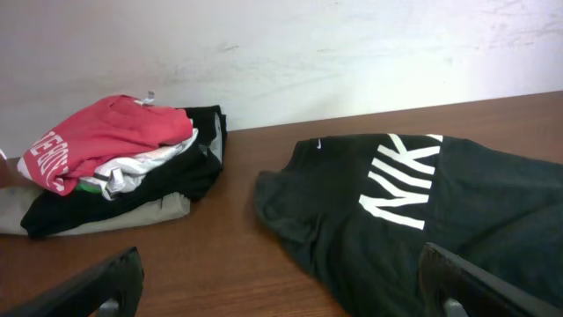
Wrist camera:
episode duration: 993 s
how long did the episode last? The episode lasted 993 s.
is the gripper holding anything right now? No, the jaws are apart with nothing gripped between them.
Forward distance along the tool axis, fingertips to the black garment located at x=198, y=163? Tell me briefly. Looks like 30.0 centimetres.
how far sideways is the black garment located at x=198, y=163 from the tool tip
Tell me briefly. About 12.3 centimetres to the left.
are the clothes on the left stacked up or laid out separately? They're stacked on top of each other in a pile.
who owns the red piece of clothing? Can't tell from a photo.
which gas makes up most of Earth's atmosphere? Nitrogen makes up most of it, at about 78%.
